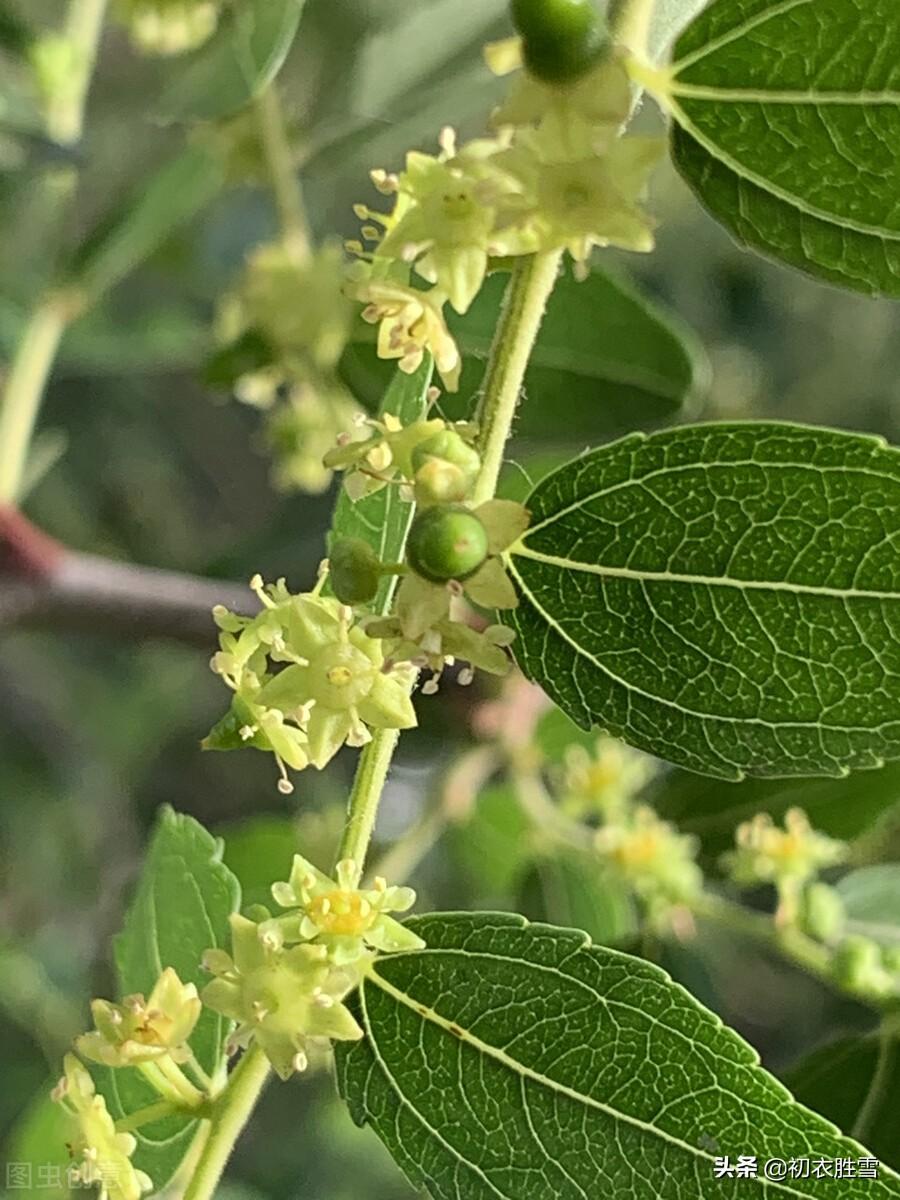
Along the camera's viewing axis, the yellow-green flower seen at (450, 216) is 9.5 cm out.
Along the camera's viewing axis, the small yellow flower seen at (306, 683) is 9.6 cm out.
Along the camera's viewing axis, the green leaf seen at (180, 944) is 11.4 cm out.
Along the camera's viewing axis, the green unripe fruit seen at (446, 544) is 9.1 cm out.
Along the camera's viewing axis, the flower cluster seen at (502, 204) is 9.2 cm out.
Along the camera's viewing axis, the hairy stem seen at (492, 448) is 9.6 cm out.
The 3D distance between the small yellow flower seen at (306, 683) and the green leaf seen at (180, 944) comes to 2.4 cm.
